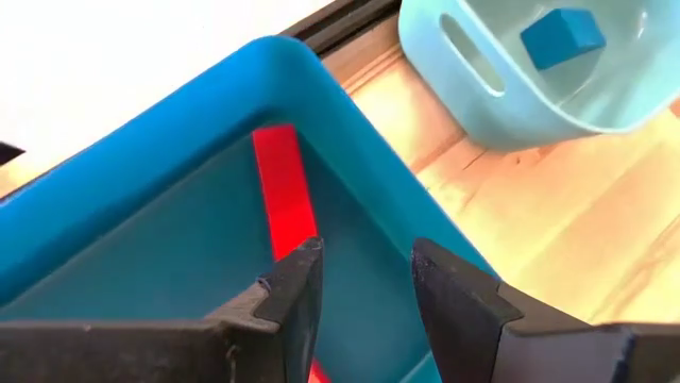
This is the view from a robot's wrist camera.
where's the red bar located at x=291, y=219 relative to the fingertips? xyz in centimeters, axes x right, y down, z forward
(-3.7, -0.6, 7.5)
